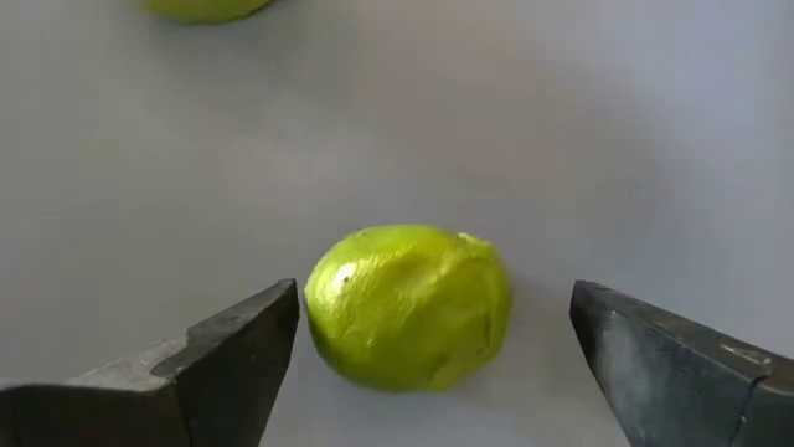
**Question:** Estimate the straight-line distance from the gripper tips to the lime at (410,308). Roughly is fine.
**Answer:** About 2 cm from the lime at (410,308).

